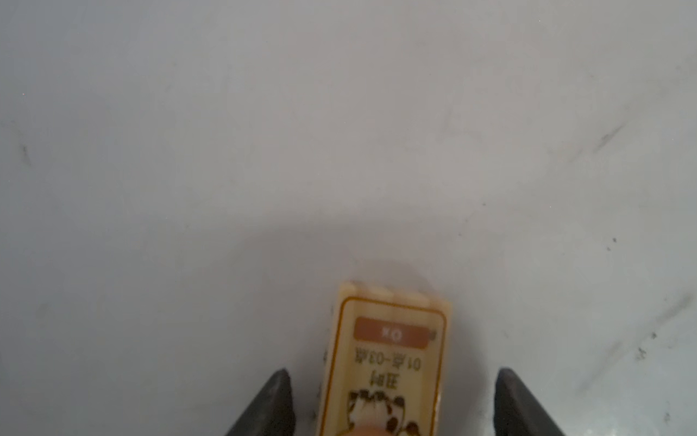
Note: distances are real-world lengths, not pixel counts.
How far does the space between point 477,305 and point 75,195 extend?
11.5 cm

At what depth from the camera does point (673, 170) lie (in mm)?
102

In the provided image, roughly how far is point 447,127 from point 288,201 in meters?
0.05

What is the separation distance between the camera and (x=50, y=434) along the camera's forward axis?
10.8cm

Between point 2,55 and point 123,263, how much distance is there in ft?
0.21

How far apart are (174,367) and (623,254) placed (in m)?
0.13

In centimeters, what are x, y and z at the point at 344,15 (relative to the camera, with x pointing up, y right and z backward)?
(5.8, -0.1, -10.8)

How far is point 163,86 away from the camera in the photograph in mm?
110

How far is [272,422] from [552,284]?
0.08 meters

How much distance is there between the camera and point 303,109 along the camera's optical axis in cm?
10.8

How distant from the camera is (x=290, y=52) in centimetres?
10.8

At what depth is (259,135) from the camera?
0.354 feet

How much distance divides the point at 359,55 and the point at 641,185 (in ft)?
0.31

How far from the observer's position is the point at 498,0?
0.11m

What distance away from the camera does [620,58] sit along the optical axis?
10.4 centimetres

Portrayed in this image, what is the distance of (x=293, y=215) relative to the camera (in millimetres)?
107

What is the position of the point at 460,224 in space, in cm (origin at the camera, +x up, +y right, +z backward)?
(-0.1, 3.3, -10.5)

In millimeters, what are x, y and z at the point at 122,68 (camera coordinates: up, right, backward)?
(40, -64, -111)
